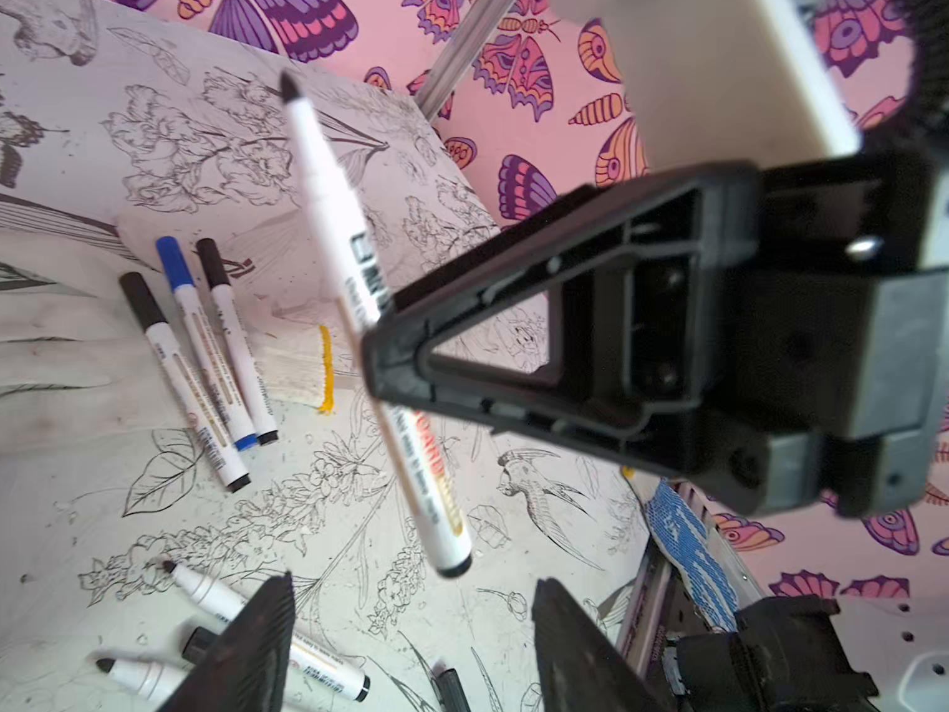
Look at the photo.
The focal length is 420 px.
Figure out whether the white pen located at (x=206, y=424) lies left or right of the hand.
The white pen located at (x=206, y=424) is positioned to the gripper's left.

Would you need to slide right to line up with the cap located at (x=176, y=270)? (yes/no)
No.

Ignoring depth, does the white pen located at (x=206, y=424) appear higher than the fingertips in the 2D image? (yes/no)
Yes.

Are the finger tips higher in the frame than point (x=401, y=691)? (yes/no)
Yes.

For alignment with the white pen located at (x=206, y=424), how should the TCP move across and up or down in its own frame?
To line the gripper up with the white pen located at (x=206, y=424) in its own frame, it should move 12.1 centimeters left and 5.0 centimeters down.

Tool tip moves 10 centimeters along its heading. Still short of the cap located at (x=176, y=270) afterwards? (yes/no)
Yes.

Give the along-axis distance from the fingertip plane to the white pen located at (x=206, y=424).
The approach depth from the fingertips to the white pen located at (x=206, y=424) is about 13.9 centimeters.

